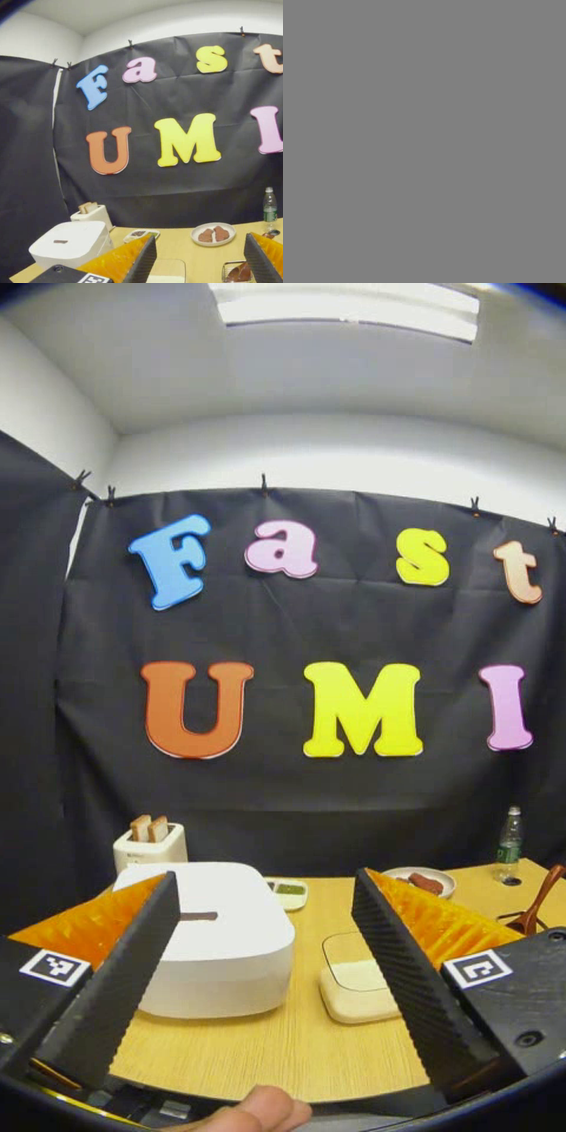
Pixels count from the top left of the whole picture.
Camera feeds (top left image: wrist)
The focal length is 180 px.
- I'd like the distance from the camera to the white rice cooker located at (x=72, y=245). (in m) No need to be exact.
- Approximately 0.41 m.
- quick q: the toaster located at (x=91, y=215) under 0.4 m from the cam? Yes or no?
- No.
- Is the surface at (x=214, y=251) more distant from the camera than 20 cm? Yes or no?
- Yes.
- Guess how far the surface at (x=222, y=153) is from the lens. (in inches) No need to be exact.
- Approximately 36 in.
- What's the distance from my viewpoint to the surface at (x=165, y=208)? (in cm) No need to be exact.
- Approximately 96 cm.
